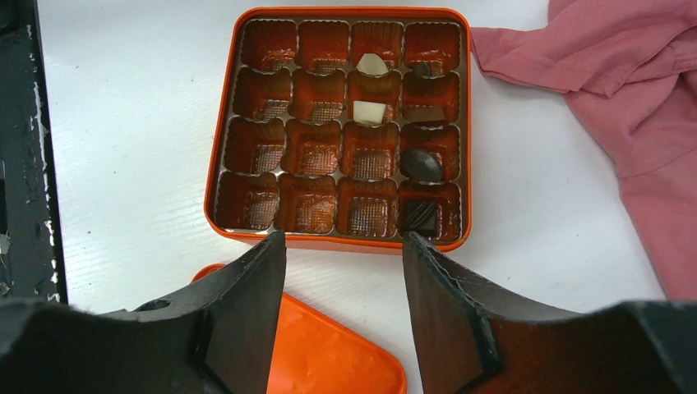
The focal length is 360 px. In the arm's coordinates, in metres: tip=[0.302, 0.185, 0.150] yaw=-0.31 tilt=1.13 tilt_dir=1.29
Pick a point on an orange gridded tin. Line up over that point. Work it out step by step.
Orange gridded tin: at (308, 178)
Where the gripper would land: (353, 260)
Gap right in the picture ≈ -0.033 m
Gap up in the picture ≈ 0.059 m
Picture right, in the arm's axes = (cos(yaw), sin(yaw)) = (cos(-0.31), sin(-0.31)) = (0.952, -0.305)
Picture up, in the arm's axes = (-sin(yaw), cos(yaw)) = (0.305, 0.952)
Move = gap right × picture right + gap up × picture up = -0.033 × (0.952, -0.305) + 0.059 × (0.305, 0.952) = (-0.013, 0.066) m
Target = tip + move = (0.302, 0.185) + (-0.013, 0.066) = (0.289, 0.251) m
Distance to move = √((-0.013)² + 0.066²) = 0.067 m
Lined up before the move (within 0.02 m)? 0.067 ≥ 0.02, so no
